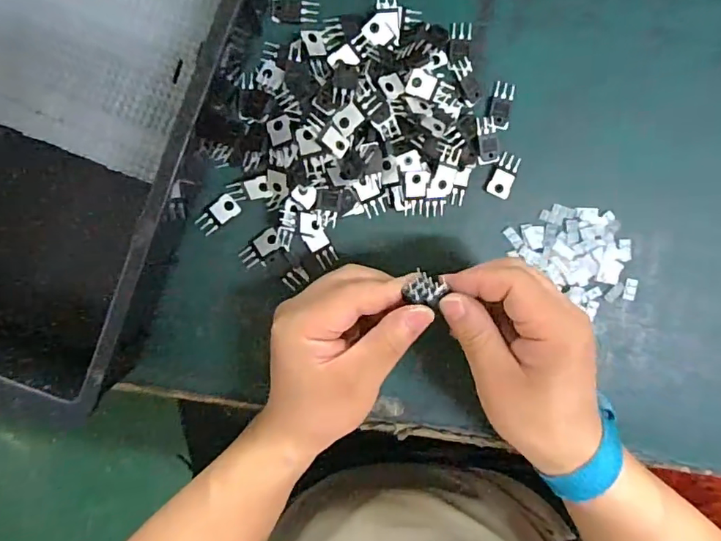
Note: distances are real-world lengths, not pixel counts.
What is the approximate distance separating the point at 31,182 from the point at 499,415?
35.3cm

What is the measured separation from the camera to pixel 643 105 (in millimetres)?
351

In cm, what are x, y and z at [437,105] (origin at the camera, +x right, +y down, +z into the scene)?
(5.1, -10.9, 32.7)

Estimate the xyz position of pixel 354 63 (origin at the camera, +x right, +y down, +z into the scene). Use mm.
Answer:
(-4, -134, 321)

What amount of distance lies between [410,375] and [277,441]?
109mm

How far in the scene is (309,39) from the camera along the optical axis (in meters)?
0.32

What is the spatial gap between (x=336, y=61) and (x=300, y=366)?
0.20 meters

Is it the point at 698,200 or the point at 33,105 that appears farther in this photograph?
the point at 698,200

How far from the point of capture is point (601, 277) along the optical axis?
0.36m

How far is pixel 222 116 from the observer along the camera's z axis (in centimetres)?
32.9

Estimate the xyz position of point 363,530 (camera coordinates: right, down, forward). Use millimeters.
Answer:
(2, 187, 355)

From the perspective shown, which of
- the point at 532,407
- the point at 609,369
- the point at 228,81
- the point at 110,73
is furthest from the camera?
the point at 609,369

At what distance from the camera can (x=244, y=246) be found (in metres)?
0.34

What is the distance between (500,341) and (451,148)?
13.5 centimetres

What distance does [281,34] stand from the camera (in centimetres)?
33.3

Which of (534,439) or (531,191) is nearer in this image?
(534,439)

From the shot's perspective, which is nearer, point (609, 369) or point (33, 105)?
point (33, 105)

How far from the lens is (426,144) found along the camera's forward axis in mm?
332

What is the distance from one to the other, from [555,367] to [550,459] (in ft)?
0.19

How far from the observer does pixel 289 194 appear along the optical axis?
325mm

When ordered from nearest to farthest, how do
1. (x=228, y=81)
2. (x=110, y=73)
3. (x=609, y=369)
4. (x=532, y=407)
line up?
(x=532, y=407) → (x=110, y=73) → (x=228, y=81) → (x=609, y=369)

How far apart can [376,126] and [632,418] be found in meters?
0.29

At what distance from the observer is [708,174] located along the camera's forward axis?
361 mm
